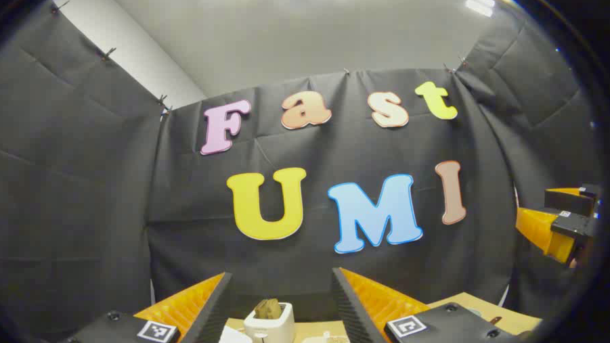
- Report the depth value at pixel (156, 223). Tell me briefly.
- I'd say 933 millimeters.
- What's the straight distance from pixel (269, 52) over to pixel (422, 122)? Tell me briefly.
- Straight line: 2076 millimeters.
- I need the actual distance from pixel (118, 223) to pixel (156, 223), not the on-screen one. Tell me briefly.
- ~230 millimeters
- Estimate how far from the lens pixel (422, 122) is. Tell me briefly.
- Roughly 960 millimeters.
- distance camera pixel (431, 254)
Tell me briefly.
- Depth: 740 millimeters.
